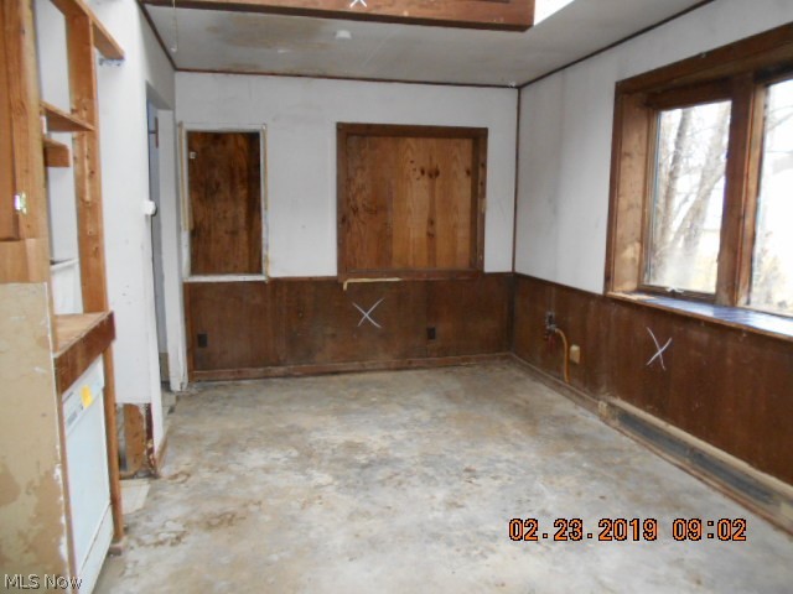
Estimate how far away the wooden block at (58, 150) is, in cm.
220.7
